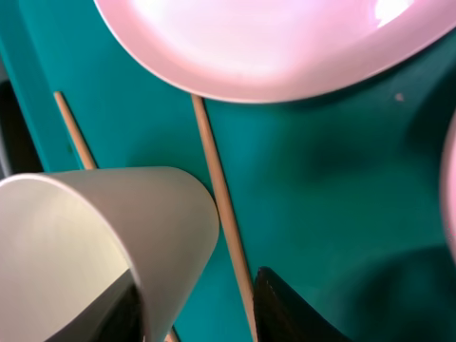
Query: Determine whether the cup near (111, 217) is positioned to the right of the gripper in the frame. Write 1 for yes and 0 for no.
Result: 0
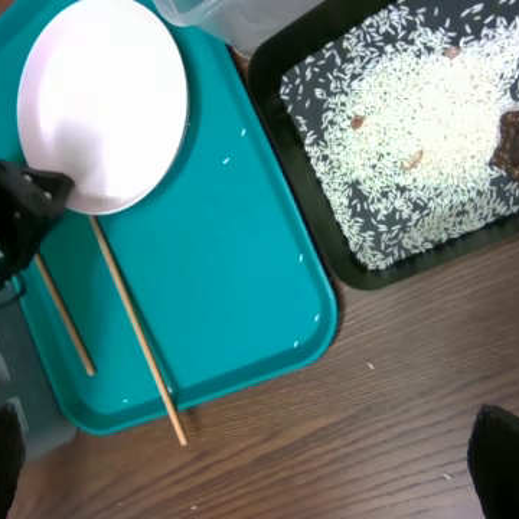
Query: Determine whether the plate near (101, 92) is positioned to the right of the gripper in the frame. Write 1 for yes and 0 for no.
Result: 0
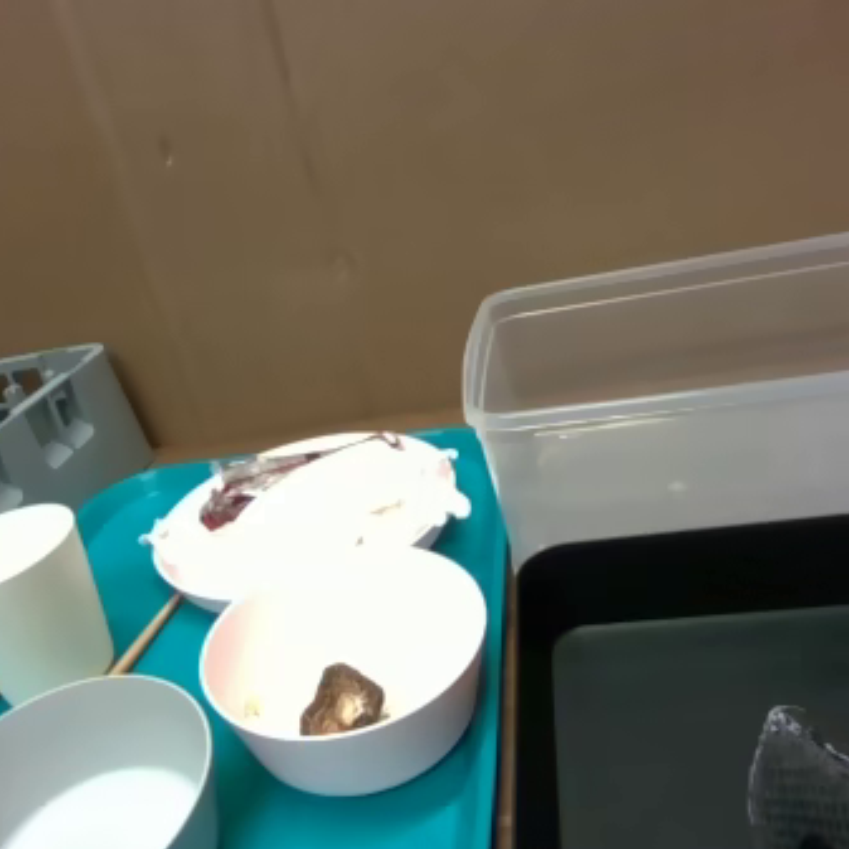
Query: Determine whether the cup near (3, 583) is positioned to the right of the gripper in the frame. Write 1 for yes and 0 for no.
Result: 0
